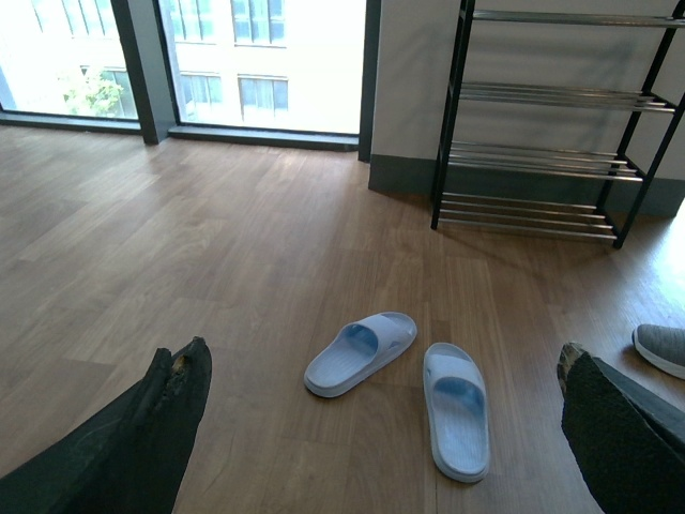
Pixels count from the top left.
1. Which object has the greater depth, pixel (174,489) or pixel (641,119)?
pixel (641,119)
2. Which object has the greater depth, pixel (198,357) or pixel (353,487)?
pixel (353,487)
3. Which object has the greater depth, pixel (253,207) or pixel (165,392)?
pixel (253,207)
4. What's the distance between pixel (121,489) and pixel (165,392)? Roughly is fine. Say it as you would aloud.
seventeen millimetres
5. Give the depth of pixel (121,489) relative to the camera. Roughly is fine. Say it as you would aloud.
sixty-six millimetres
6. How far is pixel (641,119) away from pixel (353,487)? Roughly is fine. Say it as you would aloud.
one thousand two hundred forty-one millimetres
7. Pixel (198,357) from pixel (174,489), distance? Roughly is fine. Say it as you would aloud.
twenty-six millimetres
